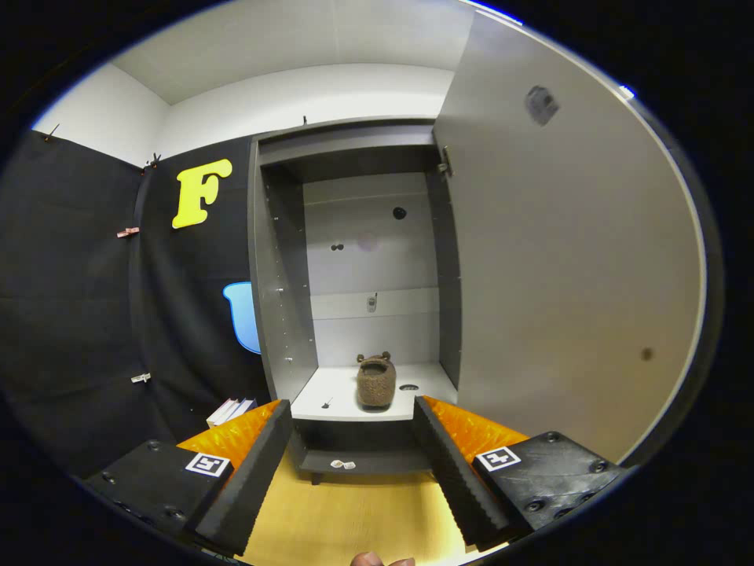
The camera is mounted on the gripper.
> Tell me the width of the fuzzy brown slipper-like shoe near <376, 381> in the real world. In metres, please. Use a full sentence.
The breadth of the fuzzy brown slipper-like shoe near <376, 381> is about 0.070 m.
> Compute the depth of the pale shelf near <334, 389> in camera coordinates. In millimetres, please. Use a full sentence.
The pale shelf near <334, 389> sits 520 mm from the camera.
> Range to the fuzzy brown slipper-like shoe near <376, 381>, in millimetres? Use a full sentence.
The fuzzy brown slipper-like shoe near <376, 381> sits 431 mm from the camera.
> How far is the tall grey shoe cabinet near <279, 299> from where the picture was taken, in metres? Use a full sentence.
Measured from the camera, the tall grey shoe cabinet near <279, 299> is 0.473 m away.
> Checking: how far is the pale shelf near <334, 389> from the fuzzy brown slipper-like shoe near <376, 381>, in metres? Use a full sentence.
As the crow flies, the pale shelf near <334, 389> to the fuzzy brown slipper-like shoe near <376, 381> is 0.135 m.
